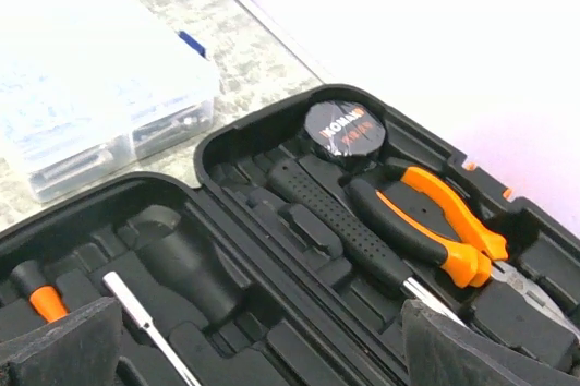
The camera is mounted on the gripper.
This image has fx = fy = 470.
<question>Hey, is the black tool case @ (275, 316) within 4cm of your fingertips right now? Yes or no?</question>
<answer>no</answer>
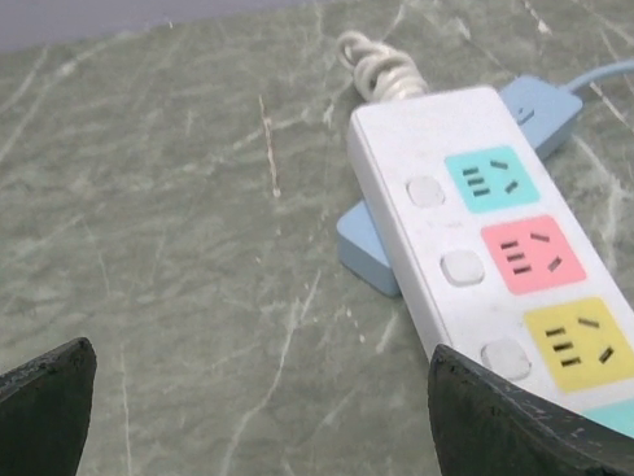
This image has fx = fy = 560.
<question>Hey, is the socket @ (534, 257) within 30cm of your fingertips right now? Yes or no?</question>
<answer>yes</answer>
